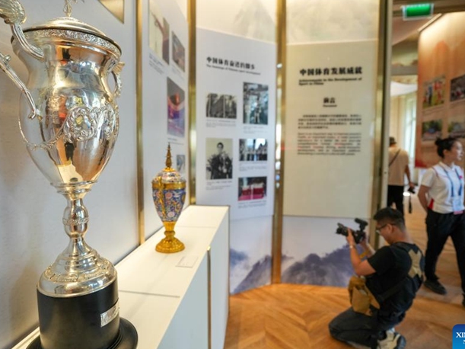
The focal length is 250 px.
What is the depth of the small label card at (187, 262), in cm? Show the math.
Opposite edges: (177, 262), (194, 263)
Physical size: about 6.6 cm
Apparent size = sqrt((194 - 177)^2 + (263 - 262)^2) = 17 px
Distance = focal length * physical size / apparent size = 250 * 6.6 / 17 = 97.1 cm
